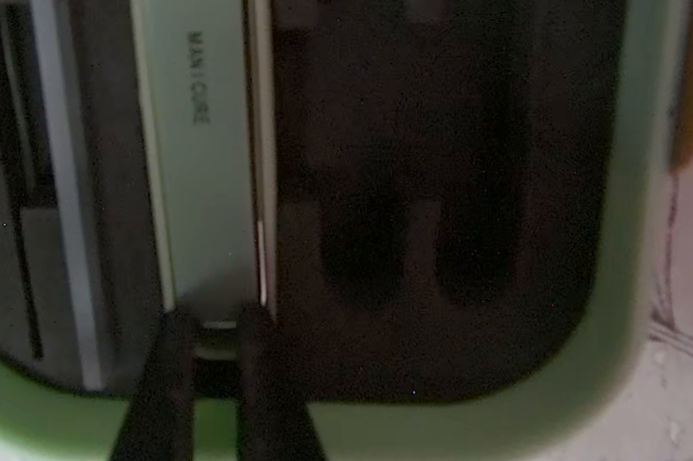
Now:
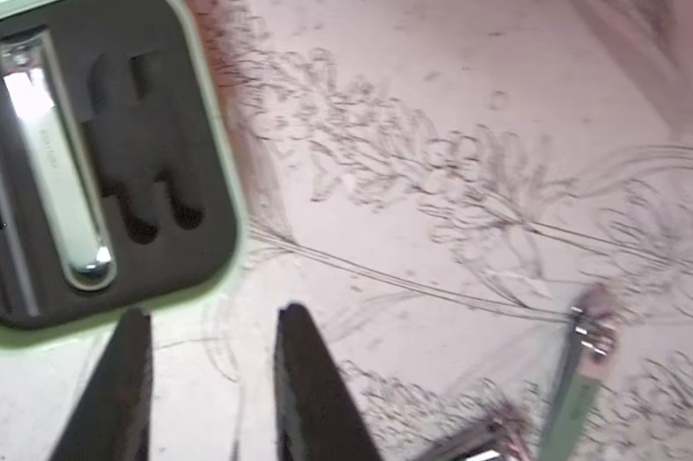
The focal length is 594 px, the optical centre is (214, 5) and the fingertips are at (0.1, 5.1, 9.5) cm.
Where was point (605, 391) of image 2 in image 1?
out of view
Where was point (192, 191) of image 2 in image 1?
[499, 227]
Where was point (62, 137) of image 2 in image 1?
[236, 58]
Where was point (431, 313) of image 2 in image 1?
out of view
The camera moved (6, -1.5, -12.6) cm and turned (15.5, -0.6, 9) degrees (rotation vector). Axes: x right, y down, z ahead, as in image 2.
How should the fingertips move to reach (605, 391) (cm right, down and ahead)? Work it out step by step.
Match in image 1: out of view, so can't triangulate
Estimated depth ≈ 20.6 cm
Right of the camera ≈ 13.6 cm
Down from the camera ≈ 12.5 cm
Offset = (right, down, depth) - fingertips = (13.6, 12.5, 20.6) - (0.1, 5.1, 9.5) = (13.5, 7.4, 11.1) cm
Between the fingers? no
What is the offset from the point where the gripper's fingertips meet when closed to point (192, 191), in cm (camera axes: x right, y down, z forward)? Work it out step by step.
Match in image 1: (499, 227)
Lens distortion: small
With the camera's turn undone = (499, 227) rotated by (-15.5, 0.6, -9) degrees = (598, 378)
Disparity in x = 598 - 192 = 406 px
Pixels from centre = 598 - 214 = 384 px
Depth = (focal length · move right - pixels from centre · move ahead) / disparity = (594 · 6 - 384 · (-12.6)) / 406 = (3564 - (-4838.4)) / 406 = 8402.4 / 406 = 20.7 cm
Right of the camera ≈ -0.8 cm
Down from the camera ≈ 6.0 cm
Offset = (right, down, depth) - fingertips = (-0.8, 6.0, 20.7) - (0.1, 5.1, 9.5) = (-0.9, 0.9, 11.2) cm
Between the fingers? no
